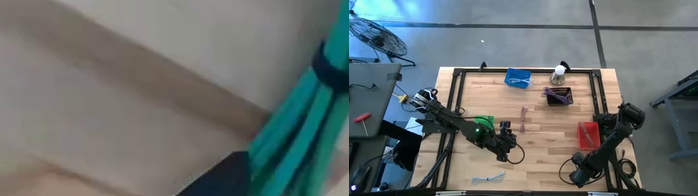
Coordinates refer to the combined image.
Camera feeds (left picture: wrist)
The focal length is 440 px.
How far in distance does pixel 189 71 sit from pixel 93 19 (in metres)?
0.03

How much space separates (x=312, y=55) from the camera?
0.349 feet

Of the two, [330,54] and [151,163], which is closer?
[330,54]

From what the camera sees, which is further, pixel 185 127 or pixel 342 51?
pixel 185 127

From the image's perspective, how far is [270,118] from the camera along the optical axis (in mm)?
120

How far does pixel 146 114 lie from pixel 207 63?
0.02 metres

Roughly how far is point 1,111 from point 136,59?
41 mm

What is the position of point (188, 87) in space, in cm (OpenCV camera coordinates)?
(0.4, -0.3, 11.8)

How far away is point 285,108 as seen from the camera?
4.11 inches

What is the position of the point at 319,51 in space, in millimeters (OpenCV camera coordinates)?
(33, -11, 95)

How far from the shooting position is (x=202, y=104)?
12.0 cm

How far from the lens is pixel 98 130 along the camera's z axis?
0.13 meters

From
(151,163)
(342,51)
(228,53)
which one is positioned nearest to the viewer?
(342,51)

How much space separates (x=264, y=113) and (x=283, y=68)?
1.5cm

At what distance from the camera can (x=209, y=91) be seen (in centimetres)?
11.7

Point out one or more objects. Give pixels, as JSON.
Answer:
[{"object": "black tie", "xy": [340, 75]}]

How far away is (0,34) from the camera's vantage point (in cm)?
11.5

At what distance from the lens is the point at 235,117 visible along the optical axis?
12.2 cm
